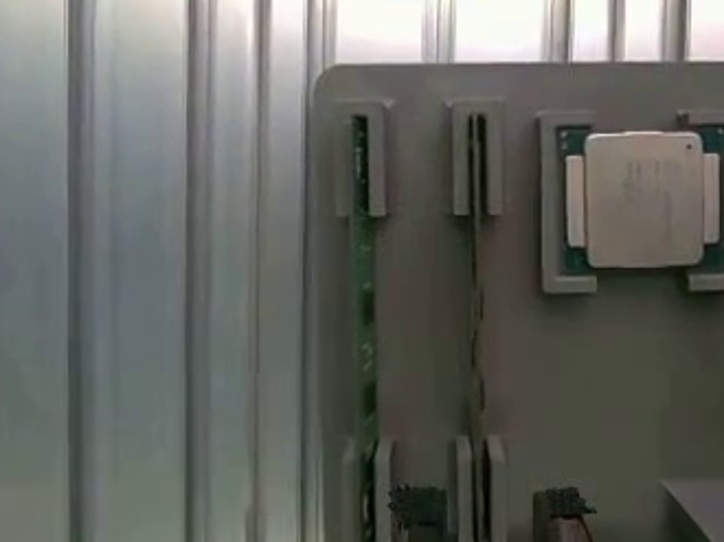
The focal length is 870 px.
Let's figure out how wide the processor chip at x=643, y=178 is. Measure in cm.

Approximately 3.8 centimeters

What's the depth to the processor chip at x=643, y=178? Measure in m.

Approximately 0.274 meters

